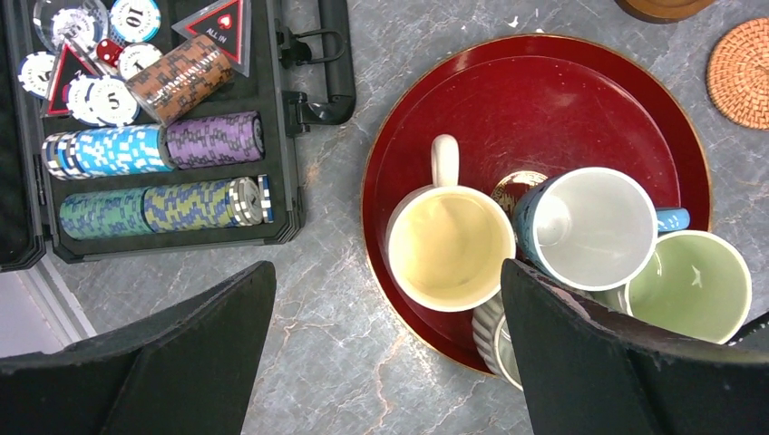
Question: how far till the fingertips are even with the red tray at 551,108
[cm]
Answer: The forward distance from the fingertips along the approach axis to the red tray is 22.3 cm.

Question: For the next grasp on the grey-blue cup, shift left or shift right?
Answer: Horizontally, the grey-blue cup is offset from the gripper to the right.

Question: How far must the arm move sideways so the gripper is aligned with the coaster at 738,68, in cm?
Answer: The left-right offset of the coaster at 738,68 with respect to the end effector is 31.5 cm to the right.

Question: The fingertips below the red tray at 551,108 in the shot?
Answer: Yes.

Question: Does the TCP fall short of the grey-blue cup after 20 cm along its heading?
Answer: no

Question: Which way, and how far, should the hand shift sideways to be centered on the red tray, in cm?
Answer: Measured sideways from the fingers, the position of the red tray is 15.1 cm to the right.

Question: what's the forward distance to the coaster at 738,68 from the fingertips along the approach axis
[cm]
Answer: The approach-axis offset between the TCP and the coaster at 738,68 is 24.2 cm.

